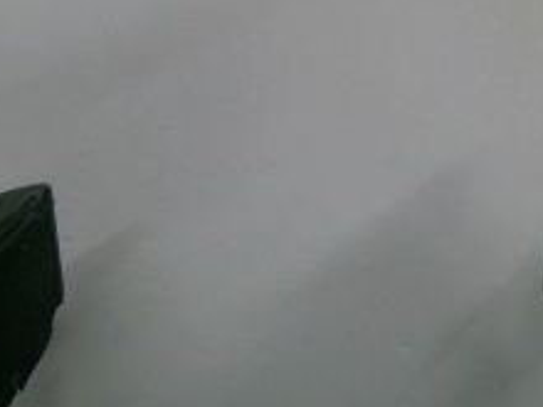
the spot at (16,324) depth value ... 7.4 centimetres.
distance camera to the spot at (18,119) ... 11.9 centimetres.
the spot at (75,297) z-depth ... 10.5 centimetres.
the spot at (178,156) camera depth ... 12.0 centimetres.
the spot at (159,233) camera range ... 11.2 centimetres.
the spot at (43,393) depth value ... 9.8 centimetres.
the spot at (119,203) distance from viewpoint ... 11.4 centimetres.
